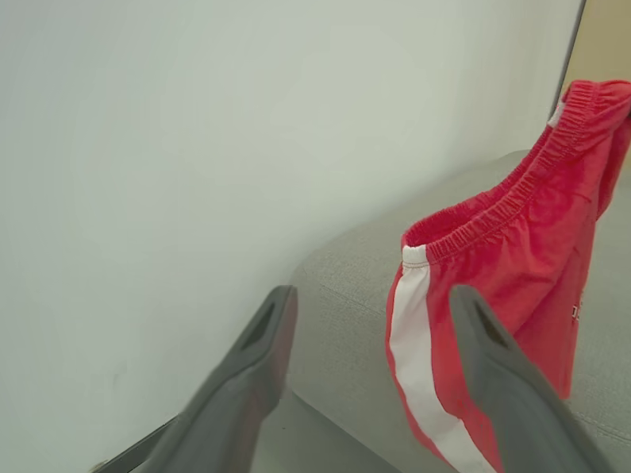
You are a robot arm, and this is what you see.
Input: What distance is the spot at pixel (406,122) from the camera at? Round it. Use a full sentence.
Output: From the lens, the spot at pixel (406,122) is about 86 centimeters away.
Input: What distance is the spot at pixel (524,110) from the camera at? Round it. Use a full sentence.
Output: From the lens, the spot at pixel (524,110) is about 139 centimeters away.
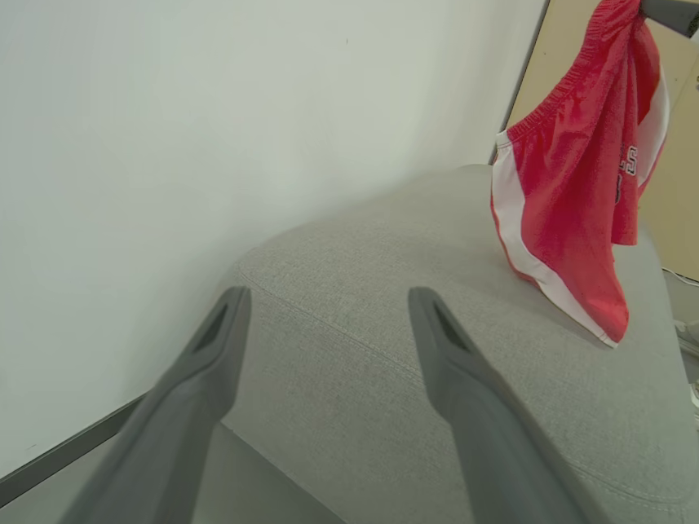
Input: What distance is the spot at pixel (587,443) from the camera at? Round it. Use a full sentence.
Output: From the lens, the spot at pixel (587,443) is about 33 centimeters away.
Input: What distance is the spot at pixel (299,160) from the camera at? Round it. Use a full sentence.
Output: From the lens, the spot at pixel (299,160) is about 70 centimeters away.
